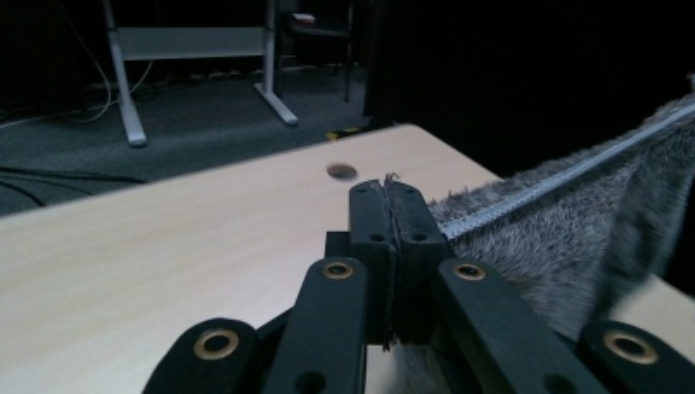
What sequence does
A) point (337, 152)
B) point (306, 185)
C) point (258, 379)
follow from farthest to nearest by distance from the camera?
point (337, 152), point (306, 185), point (258, 379)

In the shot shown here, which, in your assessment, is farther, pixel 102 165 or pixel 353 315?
pixel 102 165

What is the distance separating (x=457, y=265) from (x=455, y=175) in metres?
0.597

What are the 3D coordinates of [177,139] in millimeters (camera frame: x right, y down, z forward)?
(-778, -265, 1709)

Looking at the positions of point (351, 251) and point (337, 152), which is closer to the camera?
point (351, 251)

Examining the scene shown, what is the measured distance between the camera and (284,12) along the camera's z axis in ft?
7.442

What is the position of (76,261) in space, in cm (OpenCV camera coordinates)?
(-28.1, 6.7, 38.8)

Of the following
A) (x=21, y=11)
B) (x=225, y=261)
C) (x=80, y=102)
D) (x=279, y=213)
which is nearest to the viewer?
(x=225, y=261)

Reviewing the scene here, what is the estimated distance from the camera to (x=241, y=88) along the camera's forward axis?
226.0cm

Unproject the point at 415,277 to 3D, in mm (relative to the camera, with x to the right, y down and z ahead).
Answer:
(15, 17, 81)

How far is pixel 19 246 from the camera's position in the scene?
1.289 ft

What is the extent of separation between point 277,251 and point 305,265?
0.038m

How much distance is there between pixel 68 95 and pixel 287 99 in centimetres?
107.9

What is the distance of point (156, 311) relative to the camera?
0.358m

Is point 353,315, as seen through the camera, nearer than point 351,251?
Yes

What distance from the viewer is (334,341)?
0.186ft

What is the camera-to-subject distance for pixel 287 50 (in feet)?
9.049

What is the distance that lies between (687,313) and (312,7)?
8.462 feet

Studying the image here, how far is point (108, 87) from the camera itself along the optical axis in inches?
71.36

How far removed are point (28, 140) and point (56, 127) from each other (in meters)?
0.139

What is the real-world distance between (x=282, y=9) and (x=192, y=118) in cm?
107.0

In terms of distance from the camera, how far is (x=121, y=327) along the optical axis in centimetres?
34.1

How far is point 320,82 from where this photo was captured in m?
2.578
